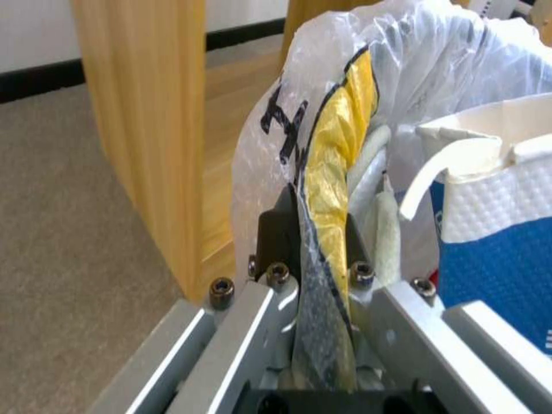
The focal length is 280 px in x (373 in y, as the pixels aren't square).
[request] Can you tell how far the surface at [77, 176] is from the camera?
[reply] 66.1 cm
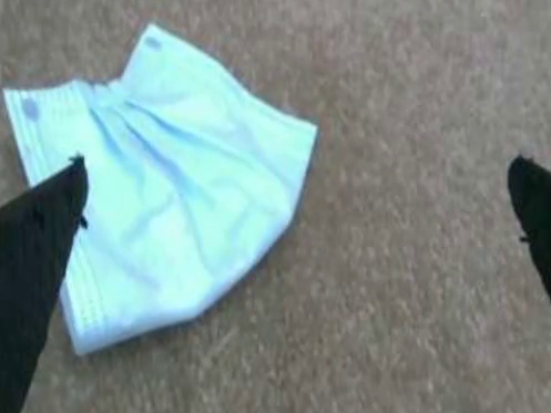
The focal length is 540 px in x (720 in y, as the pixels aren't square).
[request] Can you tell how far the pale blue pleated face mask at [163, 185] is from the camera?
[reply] 20.7 cm
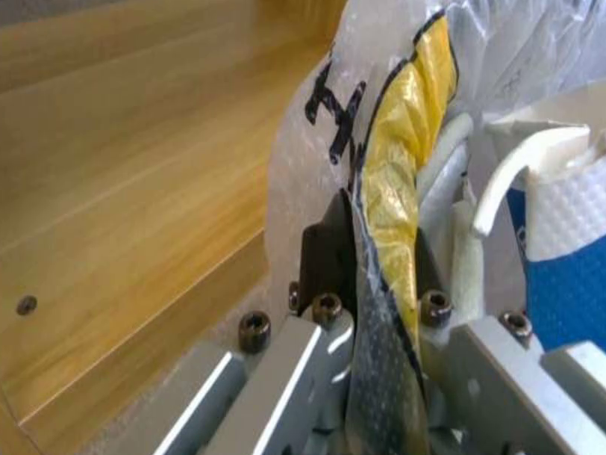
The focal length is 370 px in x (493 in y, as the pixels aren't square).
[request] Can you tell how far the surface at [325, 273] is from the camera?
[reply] 11.8 cm
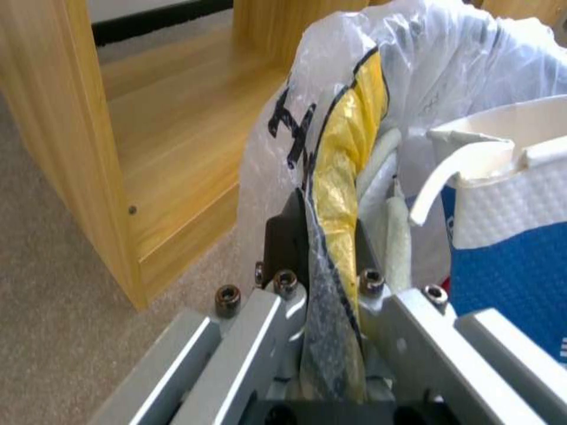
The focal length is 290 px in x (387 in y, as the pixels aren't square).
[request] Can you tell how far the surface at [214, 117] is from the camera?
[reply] 61.5 cm
